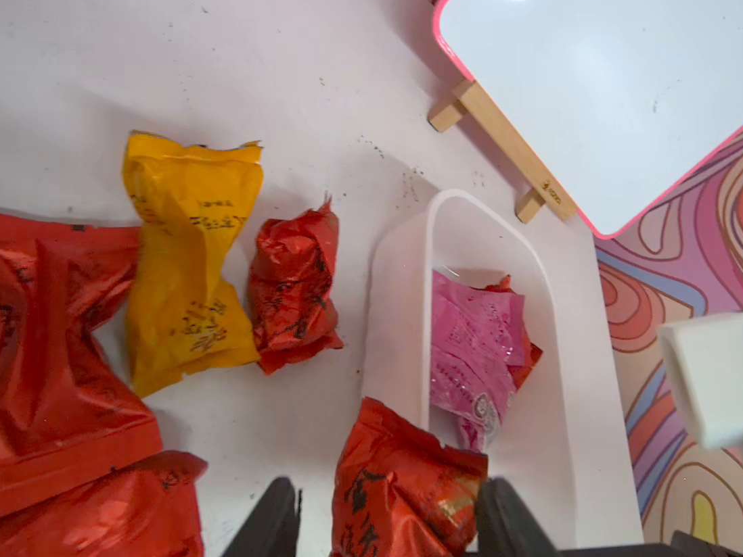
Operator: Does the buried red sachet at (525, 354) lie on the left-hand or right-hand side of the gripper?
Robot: Right.
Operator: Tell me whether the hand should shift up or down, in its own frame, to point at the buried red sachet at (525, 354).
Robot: Down.
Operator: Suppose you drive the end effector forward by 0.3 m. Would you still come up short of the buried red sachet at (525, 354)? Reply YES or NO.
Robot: NO.
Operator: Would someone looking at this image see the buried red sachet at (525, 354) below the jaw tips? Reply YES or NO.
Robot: NO.
